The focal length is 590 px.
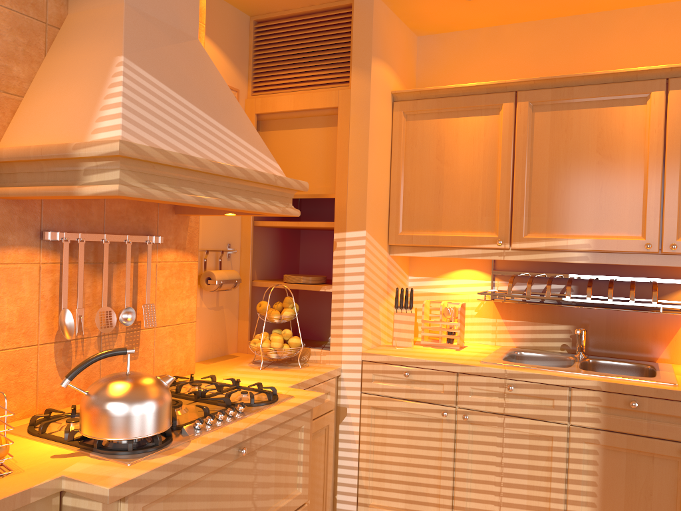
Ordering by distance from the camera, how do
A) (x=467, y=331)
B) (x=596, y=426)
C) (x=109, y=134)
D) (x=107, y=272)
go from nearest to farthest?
(x=109, y=134) < (x=107, y=272) < (x=596, y=426) < (x=467, y=331)

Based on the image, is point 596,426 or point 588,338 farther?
point 588,338

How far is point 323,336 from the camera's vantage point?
11.4 feet

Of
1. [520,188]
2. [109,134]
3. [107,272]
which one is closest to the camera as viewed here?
[109,134]

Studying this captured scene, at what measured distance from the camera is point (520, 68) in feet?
9.78

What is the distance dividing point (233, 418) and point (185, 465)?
0.32 m

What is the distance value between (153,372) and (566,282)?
195 centimetres

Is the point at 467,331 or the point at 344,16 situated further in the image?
the point at 467,331

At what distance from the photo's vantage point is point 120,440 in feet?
4.98

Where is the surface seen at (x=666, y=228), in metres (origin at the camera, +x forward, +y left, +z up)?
(2.40, -1.32, 0.11)

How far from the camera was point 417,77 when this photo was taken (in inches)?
127

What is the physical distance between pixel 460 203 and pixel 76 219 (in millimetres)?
1670

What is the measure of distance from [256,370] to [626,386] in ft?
4.93

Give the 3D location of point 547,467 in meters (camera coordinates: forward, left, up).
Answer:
(2.36, -0.83, -0.85)

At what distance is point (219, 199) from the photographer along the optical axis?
1.78 metres

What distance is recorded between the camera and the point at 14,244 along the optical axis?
176 centimetres

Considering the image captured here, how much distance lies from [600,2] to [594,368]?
1.68m

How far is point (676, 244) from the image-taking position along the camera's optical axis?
2384 millimetres

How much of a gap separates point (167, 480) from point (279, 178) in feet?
3.33

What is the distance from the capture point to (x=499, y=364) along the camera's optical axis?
8.20ft

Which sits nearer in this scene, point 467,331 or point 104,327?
point 104,327

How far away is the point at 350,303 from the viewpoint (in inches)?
108

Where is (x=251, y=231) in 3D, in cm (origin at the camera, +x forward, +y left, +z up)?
(299, 45, 12)
